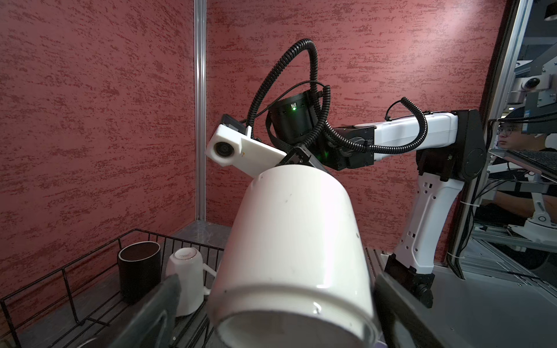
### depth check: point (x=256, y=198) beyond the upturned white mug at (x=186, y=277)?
No

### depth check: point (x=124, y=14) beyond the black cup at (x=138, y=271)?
Yes

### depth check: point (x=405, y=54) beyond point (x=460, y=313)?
Yes

